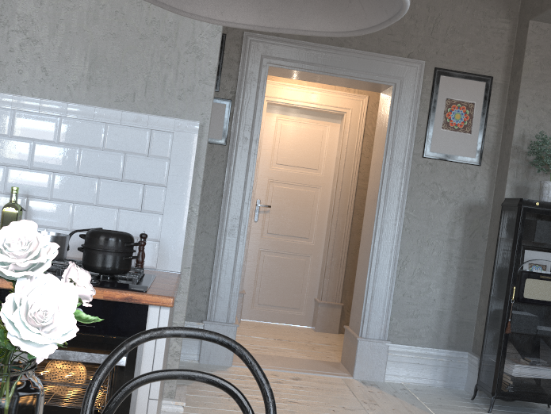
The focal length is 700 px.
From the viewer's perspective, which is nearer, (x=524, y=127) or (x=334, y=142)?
(x=524, y=127)

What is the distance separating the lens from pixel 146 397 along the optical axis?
92.8 inches

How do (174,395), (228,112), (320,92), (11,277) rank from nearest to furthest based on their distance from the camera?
(11,277) < (174,395) < (228,112) < (320,92)

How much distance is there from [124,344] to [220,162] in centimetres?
368

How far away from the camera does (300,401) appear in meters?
4.37

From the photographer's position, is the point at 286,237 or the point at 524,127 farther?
the point at 286,237

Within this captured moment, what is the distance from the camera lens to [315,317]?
7.01m

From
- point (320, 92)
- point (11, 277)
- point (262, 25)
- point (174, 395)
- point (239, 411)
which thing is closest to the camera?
point (11, 277)

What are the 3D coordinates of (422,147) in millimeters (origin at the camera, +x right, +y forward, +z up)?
(1101, 5234, 446)

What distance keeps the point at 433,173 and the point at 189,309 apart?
2070mm

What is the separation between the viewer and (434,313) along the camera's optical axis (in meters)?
5.26

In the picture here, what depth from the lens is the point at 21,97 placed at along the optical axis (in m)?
2.99

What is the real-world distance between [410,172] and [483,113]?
2.35ft

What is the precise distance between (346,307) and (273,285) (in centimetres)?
78

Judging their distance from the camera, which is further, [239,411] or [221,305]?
[221,305]

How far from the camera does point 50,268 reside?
244 centimetres

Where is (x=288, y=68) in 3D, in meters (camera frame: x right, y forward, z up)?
(0.09, 5.13, 1.00)

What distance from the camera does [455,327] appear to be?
17.3 feet

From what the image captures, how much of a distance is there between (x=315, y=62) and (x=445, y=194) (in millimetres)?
1387

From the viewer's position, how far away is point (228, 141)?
508cm

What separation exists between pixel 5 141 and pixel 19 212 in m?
0.33

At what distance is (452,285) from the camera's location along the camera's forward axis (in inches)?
208

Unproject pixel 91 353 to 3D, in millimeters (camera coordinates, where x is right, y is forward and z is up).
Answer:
(-600, 2295, -478)
